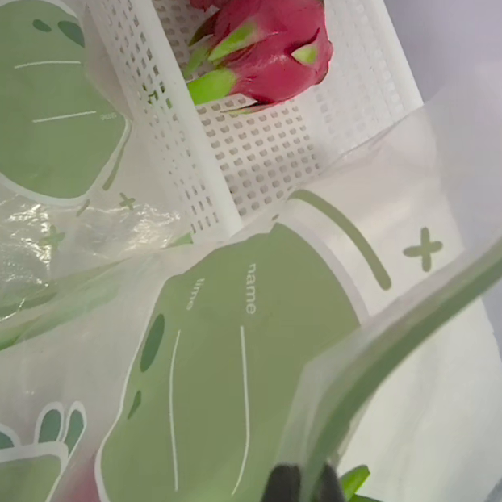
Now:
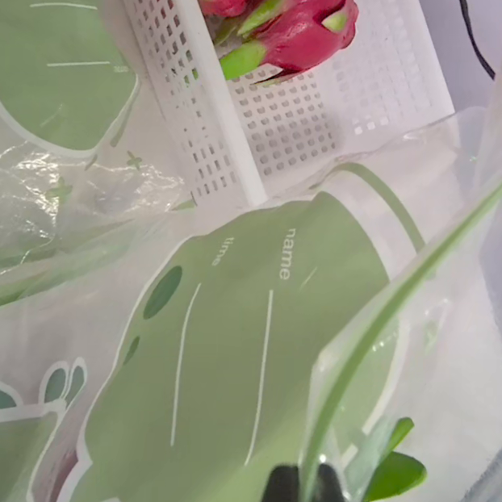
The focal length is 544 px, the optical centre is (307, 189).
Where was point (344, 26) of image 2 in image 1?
[316, 60]
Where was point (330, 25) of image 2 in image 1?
[301, 58]
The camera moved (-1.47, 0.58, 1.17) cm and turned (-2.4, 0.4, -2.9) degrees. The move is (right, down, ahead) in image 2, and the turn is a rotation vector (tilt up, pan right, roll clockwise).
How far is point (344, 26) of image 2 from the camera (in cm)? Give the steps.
In image 1: (316, 60)
Lens distortion: small, but non-square pixels can throw off triangulation
Estimated depth ≈ 42.4 cm
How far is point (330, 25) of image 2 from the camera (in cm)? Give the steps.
In image 1: (301, 58)
Lens distortion: small, but non-square pixels can throw off triangulation
Estimated depth ≈ 41.0 cm
